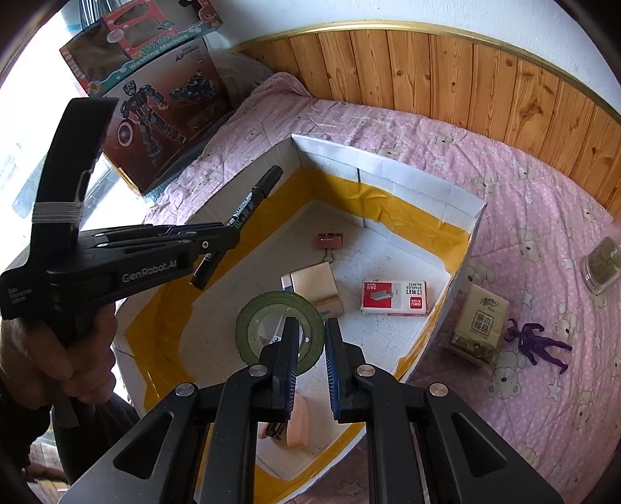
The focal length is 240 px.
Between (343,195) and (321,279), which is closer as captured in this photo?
(321,279)

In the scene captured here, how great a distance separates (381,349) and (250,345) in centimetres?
15.2

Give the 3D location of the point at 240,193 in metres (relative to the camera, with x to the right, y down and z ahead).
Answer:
(-0.075, -0.074, 0.240)

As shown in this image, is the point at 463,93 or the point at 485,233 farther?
the point at 463,93

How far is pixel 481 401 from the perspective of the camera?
165 millimetres

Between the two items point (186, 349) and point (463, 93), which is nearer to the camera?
point (186, 349)

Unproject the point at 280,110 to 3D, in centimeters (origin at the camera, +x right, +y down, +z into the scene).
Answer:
(-8.0, -40.7, 54.3)

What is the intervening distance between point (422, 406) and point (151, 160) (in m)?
0.754

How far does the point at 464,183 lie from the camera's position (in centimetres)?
30.3

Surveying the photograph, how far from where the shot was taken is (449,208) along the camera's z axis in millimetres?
178

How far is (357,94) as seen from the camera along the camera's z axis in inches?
19.13

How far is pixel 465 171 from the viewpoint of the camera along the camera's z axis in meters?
0.316

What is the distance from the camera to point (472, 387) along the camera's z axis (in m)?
0.177

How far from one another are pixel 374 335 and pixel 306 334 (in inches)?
5.24

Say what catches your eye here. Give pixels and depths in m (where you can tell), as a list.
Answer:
- gold box [318,287]: 0.225 m
- green tape roll [277,324]
- clear case [604,264]
- tissue pack [479,324]: 0.186 m
- red binder clip [330,240]: 0.295 m
- red staple box [394,297]: 0.233 m

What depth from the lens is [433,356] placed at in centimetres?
20.6

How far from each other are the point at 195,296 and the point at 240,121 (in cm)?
51.2

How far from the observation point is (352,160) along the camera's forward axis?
21.8 cm
